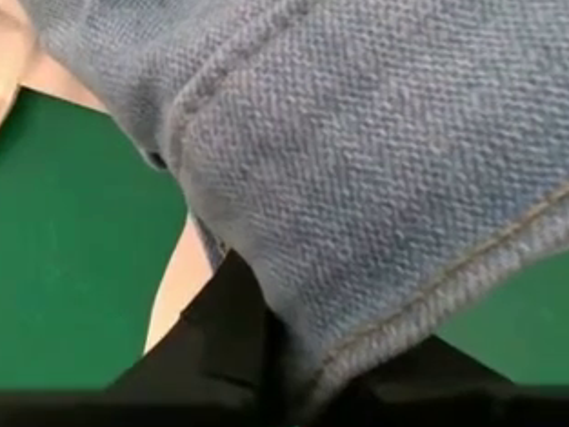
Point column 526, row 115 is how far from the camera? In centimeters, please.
7.4 centimeters.
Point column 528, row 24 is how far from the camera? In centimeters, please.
7.5 centimeters.
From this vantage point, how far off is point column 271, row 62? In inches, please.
3.1 inches.
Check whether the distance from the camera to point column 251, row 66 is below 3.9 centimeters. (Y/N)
N.
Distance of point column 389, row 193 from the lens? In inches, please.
3.0 inches.
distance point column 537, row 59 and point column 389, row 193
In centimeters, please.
2.4 centimeters.
